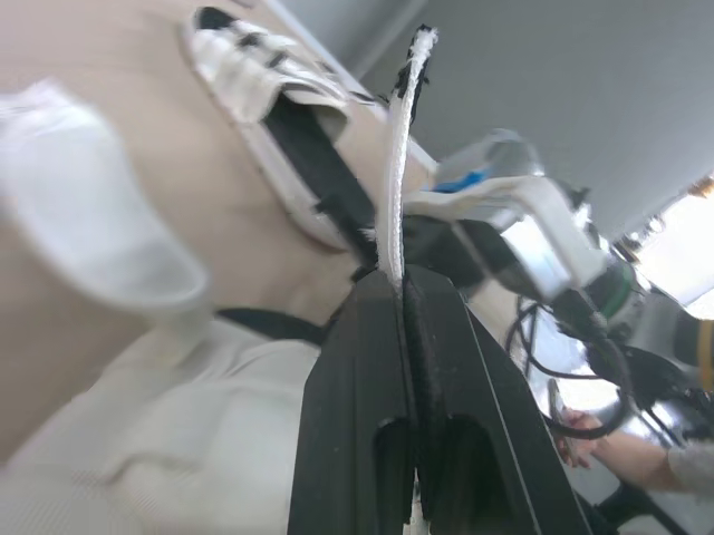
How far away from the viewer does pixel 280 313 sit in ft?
0.74

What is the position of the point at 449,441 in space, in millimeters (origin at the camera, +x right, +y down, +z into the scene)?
(12, 24, 59)

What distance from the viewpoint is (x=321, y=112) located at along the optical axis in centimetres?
39.2

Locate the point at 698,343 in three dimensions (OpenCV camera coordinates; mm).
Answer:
(258, 61, 333)

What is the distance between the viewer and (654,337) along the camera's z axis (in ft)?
1.11

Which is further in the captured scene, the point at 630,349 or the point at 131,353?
the point at 630,349

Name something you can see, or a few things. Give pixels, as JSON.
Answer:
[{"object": "white strap", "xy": [401, 156]}]

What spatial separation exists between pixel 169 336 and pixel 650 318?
1.128ft

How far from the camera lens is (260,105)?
333 mm

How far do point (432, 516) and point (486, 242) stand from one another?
12.5cm

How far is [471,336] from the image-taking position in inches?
2.70

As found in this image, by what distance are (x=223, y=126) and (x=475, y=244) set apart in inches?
10.05

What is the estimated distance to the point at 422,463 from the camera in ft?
0.20

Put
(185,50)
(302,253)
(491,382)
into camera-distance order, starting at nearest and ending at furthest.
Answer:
(491,382)
(302,253)
(185,50)

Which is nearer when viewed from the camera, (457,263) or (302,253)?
(457,263)

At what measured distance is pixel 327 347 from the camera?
0.07 m

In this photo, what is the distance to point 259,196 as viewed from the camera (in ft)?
1.05
